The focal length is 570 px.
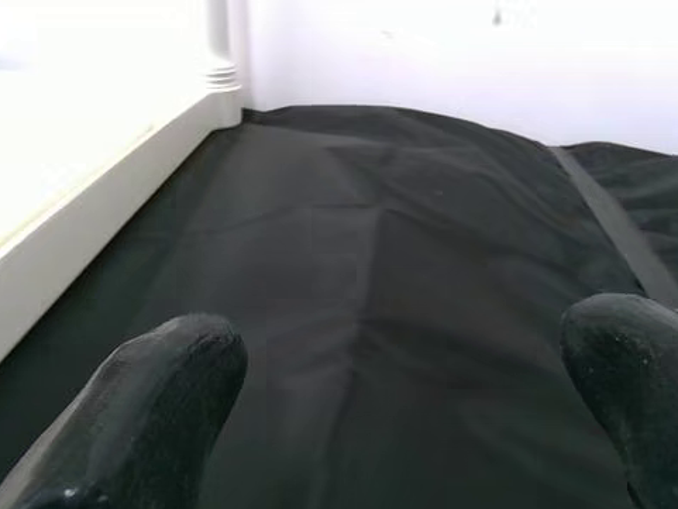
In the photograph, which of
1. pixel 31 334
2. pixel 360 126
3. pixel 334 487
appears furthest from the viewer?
pixel 360 126

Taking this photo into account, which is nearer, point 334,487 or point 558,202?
point 334,487

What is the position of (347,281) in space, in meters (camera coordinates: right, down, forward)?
(0.004, 0.012, 0.257)

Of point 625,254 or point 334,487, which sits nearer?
point 334,487

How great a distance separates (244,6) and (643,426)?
51.6 cm

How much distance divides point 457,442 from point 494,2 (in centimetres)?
44.0

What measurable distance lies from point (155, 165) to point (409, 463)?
0.261m

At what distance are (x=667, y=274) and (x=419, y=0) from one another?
1.096ft

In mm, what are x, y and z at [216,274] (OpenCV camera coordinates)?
(-57, 9, 268)

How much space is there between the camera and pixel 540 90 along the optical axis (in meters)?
0.521

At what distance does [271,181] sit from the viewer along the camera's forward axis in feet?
1.219

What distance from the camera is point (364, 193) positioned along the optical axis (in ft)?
1.113

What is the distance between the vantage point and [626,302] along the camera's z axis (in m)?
0.088

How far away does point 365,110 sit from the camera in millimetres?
483

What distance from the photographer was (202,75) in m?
0.514

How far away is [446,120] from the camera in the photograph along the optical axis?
466 millimetres

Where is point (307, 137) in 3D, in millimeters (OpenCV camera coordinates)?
(-23, -90, 443)

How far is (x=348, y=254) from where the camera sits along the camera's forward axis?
0.279 m

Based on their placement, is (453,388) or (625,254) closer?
(453,388)

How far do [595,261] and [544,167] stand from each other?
130mm

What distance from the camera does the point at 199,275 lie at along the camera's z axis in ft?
0.877

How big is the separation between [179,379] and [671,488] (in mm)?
65

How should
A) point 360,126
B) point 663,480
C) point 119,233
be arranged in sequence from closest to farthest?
point 663,480 < point 119,233 < point 360,126
